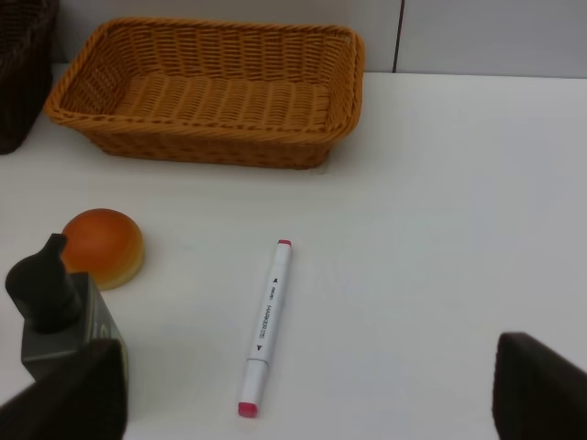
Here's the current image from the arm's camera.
- estimated depth of the point at (541, 143): 22.6 inches
- the point at (294, 225) depth: 19.9 inches
- the point at (177, 92) depth from viewpoint: 25.5 inches
